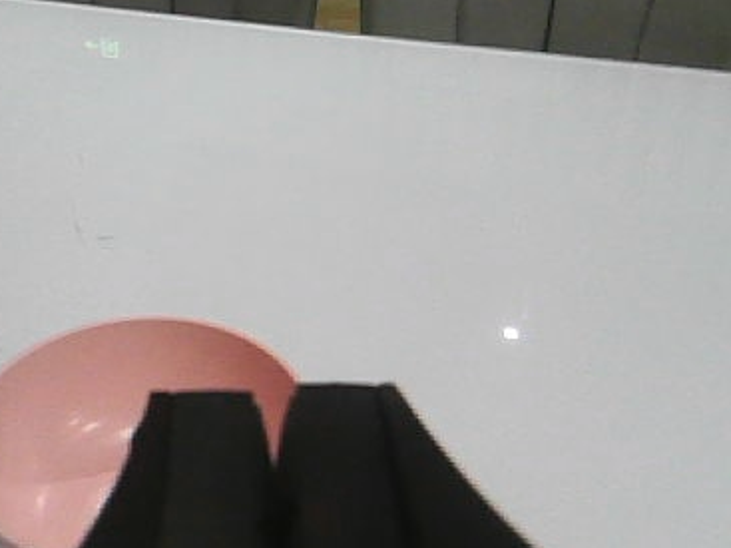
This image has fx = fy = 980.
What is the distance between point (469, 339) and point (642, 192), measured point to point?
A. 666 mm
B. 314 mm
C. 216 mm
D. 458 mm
C
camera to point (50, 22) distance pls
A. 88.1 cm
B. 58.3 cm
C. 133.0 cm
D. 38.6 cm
A
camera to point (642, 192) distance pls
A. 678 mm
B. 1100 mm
A
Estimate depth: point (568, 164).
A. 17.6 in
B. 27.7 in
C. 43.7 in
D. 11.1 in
B
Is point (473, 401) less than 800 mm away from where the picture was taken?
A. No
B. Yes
B
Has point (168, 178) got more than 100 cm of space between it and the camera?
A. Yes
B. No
B
